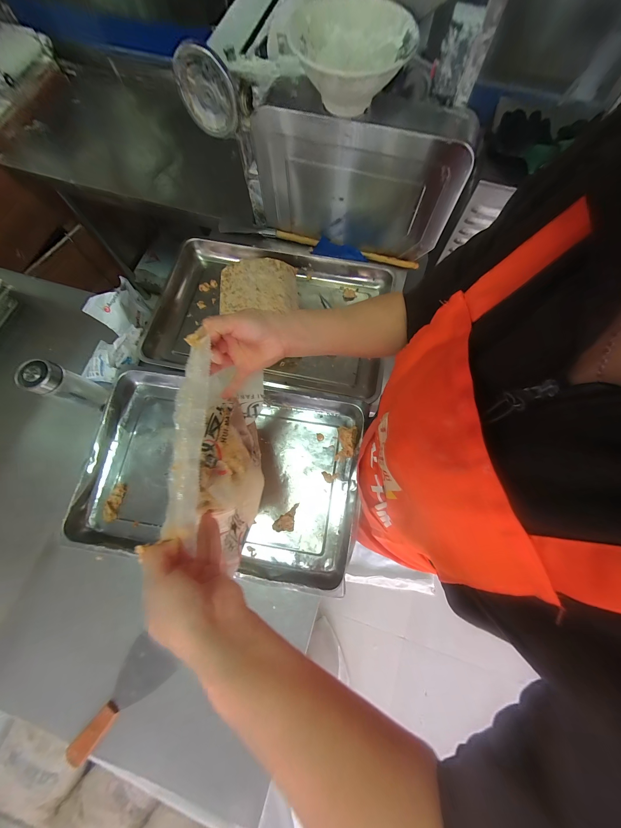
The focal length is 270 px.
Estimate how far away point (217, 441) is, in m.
0.305
